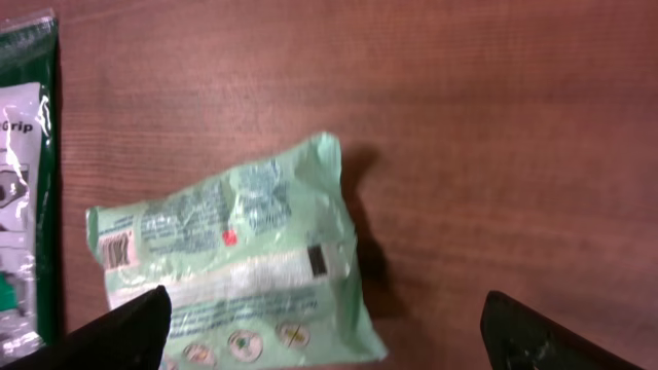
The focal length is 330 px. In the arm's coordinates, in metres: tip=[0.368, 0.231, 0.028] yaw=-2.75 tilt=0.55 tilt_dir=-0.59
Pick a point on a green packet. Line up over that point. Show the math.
Green packet: pixel (243, 242)
Where the gripper would land: (342, 290)
Gap right in the image ≈ -0.035 m
Gap up in the image ≈ 0.015 m
Image right, in the arm's axes = (cos(yaw), sin(yaw)) = (cos(-2.75), sin(-2.75)) = (-0.924, -0.382)
Image up, in the arm's axes = (-sin(yaw), cos(yaw)) = (0.382, -0.924)
Move = gap right · image right + gap up · image up = -0.035 · (-0.924, -0.382) + 0.015 · (0.382, -0.924) = (0.038, 0.000) m
New position = tip + move = (0.368, 0.231) + (0.038, 0.000) = (0.406, 0.231) m
Distance to move = √(0.038² + 0.000²) = 0.038 m
Lined up already (within 0.02 m)? 0.038 ≥ 0.02, so no
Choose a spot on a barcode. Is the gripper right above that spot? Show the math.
Barcode: pixel (115, 243)
Where the gripper would land: (342, 290)
Gap right in the image ≈ -0.099 m
Gap up in the image ≈ 0.009 m
Image right, in the arm's axes = (cos(yaw), sin(yaw)) = (cos(-2.75), sin(-2.75)) = (-0.924, -0.382)
Image up, in the arm's axes = (-sin(yaw), cos(yaw)) = (0.382, -0.924)
Move = gap right · image right + gap up · image up = -0.099 · (-0.924, -0.382) + 0.009 · (0.382, -0.924) = (0.095, 0.030) m
New position = tip + move = (0.368, 0.231) + (0.095, 0.030) = (0.463, 0.261) m
Distance to move = √(0.095² + 0.030²) = 0.100 m
Lined up (within 0.02 m)? 0.100 ≥ 0.02, so no
